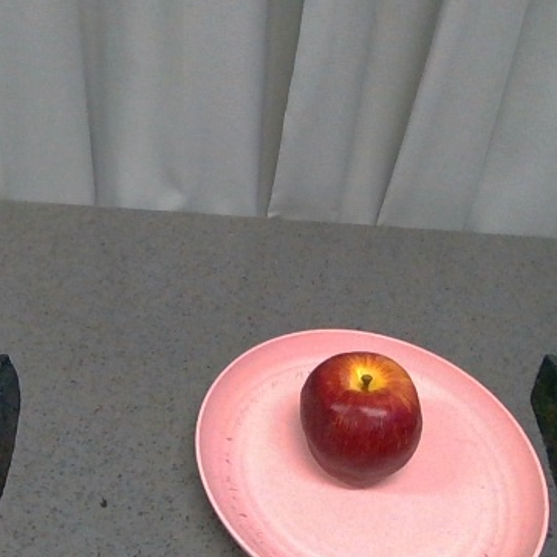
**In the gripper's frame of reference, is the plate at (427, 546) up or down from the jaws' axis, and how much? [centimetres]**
down 26.8 centimetres

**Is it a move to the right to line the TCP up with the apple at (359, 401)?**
yes

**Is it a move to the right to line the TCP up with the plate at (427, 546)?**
yes

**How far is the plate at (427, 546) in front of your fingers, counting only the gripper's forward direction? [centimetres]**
15.7 centimetres

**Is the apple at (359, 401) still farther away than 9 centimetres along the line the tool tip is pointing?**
yes

